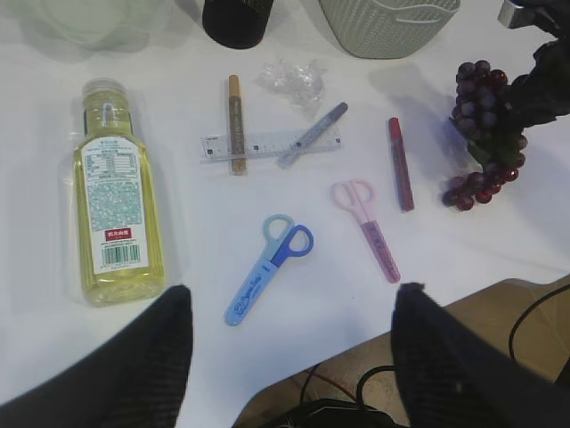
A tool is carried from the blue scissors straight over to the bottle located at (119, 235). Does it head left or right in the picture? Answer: Left.
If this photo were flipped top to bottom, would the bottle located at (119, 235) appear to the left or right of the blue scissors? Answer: Left.
